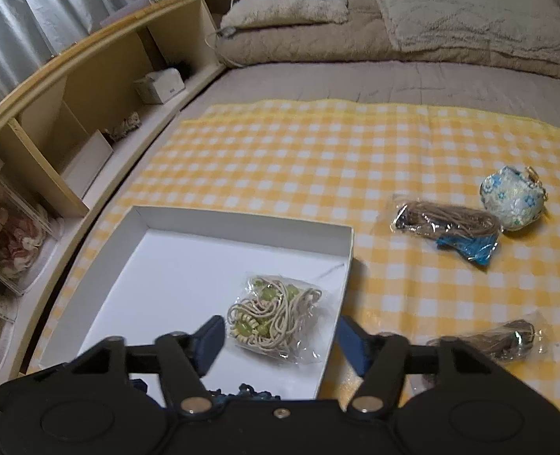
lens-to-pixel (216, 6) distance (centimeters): 77.1
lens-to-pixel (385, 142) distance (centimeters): 43.3
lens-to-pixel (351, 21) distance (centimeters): 67.0
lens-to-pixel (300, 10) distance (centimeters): 67.1
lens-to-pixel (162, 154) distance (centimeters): 56.7
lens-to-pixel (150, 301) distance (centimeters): 33.4
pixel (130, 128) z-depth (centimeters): 66.0
